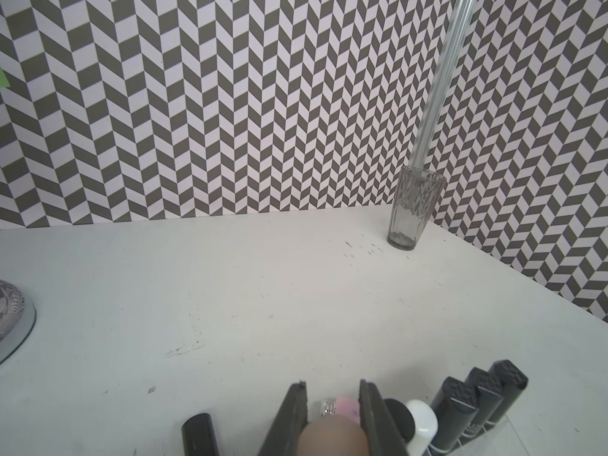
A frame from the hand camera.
> The point at <378, 339> and the point at <95, 45>: how much farther off is the second one?
3.0 inches
> At what distance from the camera does the point at <198, 317> appear?
11.5 inches
> is the point at <43, 224> further away than 29 inches from cam
Answer yes or no.
no
> What distance separates the point at <472, 327> from the camera?
12.9 inches
> Of the two, the point at <162, 201> and the point at <43, 342>, which is closest to the camera?
the point at <43, 342>
